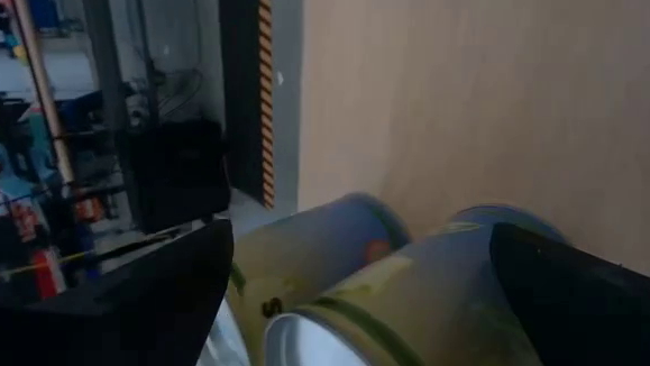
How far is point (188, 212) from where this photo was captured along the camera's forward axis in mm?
2177

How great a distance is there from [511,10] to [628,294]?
10.1 cm

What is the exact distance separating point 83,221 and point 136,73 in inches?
38.35

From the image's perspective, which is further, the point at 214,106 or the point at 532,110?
the point at 214,106

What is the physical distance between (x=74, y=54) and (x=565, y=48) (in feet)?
8.87

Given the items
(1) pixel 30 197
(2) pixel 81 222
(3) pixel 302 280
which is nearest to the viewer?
(3) pixel 302 280

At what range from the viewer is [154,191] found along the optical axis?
6.640 ft

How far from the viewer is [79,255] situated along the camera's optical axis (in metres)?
2.19

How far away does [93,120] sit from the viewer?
207.7 centimetres

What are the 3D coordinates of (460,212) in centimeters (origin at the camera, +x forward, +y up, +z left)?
(15.5, -1.3, -5.9)

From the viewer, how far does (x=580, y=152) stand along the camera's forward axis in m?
0.12

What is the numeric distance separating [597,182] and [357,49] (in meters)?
0.12

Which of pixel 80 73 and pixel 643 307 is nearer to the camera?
pixel 643 307

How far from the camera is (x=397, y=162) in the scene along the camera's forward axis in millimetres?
178

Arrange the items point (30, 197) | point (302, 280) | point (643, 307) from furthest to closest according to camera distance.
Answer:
1. point (30, 197)
2. point (302, 280)
3. point (643, 307)

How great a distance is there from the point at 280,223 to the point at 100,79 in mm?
2151

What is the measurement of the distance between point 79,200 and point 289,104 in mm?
1497

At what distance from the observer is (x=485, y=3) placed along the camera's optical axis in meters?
0.13

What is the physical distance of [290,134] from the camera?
1.69 meters

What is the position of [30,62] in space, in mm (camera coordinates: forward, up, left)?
(1704, 558, 1355)

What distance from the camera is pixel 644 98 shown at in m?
0.10

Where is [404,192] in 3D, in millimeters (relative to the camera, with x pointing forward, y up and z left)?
(178, -5, -39)
